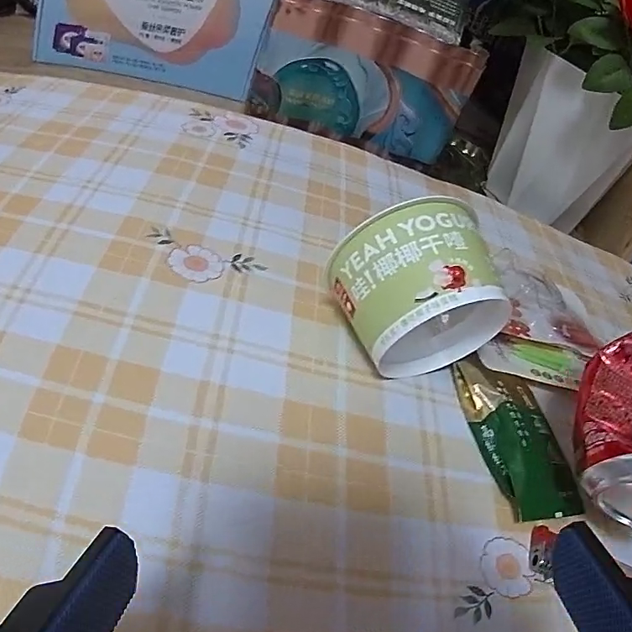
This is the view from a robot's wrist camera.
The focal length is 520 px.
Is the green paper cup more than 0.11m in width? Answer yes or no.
no
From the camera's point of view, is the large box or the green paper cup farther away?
large box
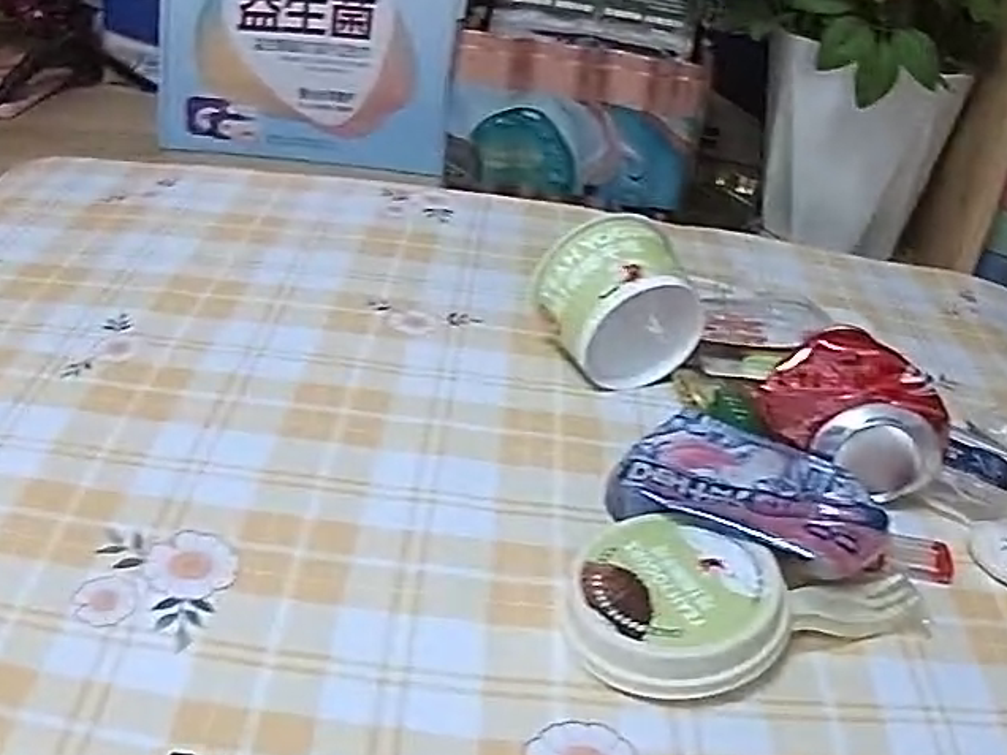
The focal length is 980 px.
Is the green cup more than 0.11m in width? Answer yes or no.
no
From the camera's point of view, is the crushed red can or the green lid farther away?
crushed red can
